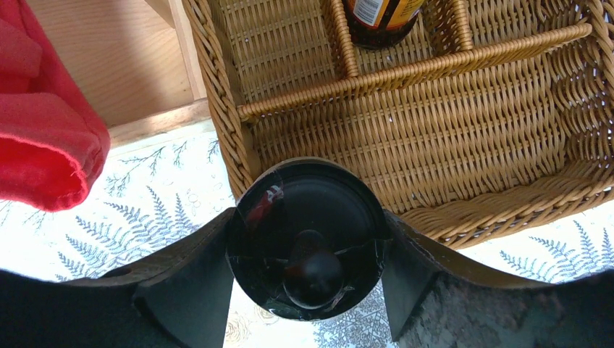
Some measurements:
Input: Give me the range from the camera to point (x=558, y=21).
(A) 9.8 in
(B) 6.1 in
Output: A
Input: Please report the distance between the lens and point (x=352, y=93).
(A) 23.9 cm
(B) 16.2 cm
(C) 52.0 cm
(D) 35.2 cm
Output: A
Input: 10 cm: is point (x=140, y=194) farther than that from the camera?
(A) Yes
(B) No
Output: A
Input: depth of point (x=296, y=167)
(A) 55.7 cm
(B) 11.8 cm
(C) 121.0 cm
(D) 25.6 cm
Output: B
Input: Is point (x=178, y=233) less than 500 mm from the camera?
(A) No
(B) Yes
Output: B
